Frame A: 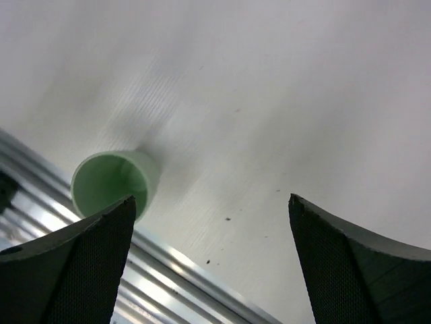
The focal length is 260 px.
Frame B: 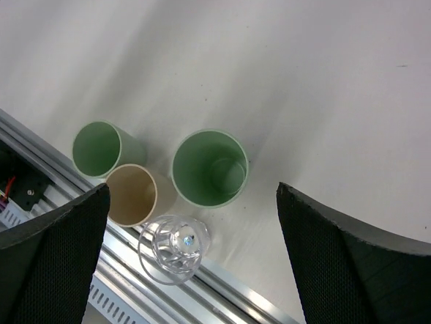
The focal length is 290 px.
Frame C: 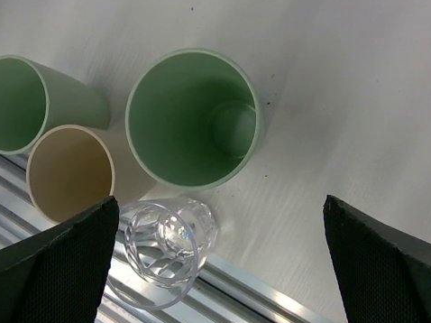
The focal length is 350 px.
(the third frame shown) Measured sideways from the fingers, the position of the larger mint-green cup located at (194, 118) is 23 millimeters to the left.
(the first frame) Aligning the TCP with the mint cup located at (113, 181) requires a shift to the left.
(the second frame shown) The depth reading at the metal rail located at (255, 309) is 395 millimeters.
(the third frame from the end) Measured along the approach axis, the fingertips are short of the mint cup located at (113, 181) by 110 millimeters.
